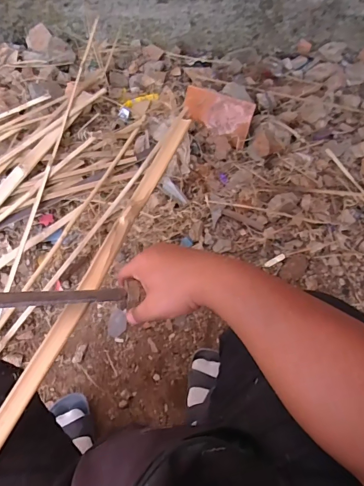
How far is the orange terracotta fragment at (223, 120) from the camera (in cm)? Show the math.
Edge pixels: (184, 104), (250, 125)
Physical size ≈ 19.4 cm
Size in pixels = √((250 - 184)² + (125 - 104)²) = 69 px
Focal length ≈ 370 px
Depth = focal length × physical size / size in pixels = 370 × 19.4 / 69 = 104.0 cm
